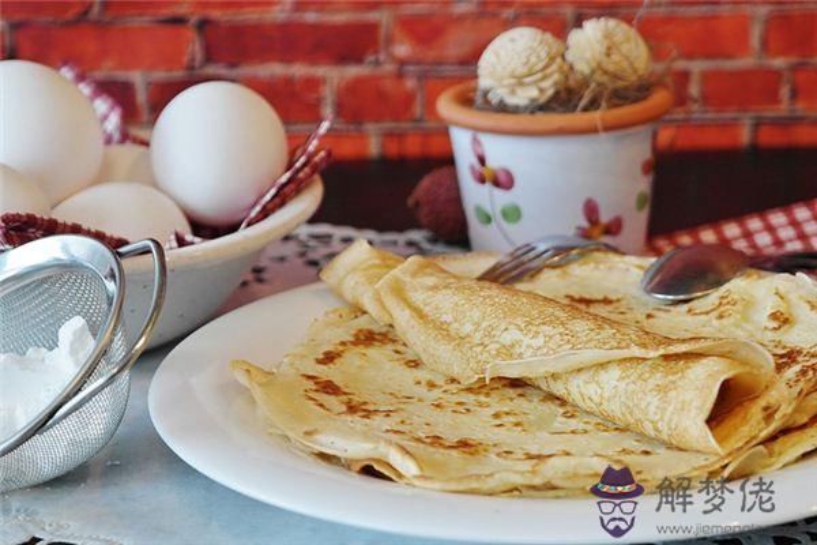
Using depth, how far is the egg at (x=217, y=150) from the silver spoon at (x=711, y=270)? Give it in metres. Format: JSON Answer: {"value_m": 0.214}
